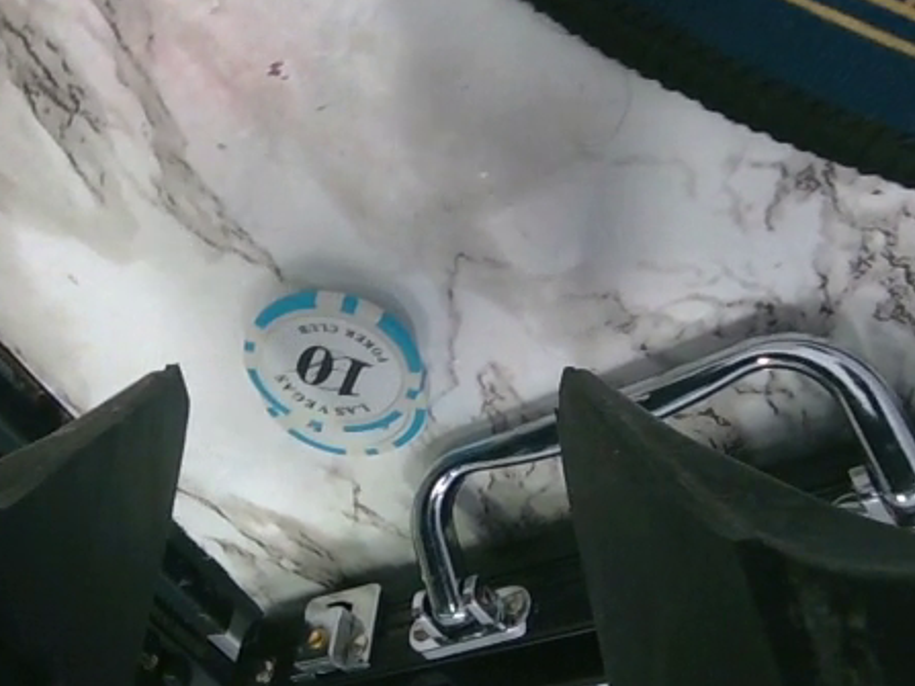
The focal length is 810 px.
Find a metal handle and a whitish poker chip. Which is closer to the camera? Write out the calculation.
Metal handle: pixel (907, 482), depth ≈ 14.6 cm
Whitish poker chip: pixel (334, 363), depth ≈ 17.9 cm
Depths: 14.6 < 17.9
Closer: metal handle
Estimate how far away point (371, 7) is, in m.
0.14
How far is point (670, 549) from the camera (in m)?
0.09
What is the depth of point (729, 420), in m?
0.18
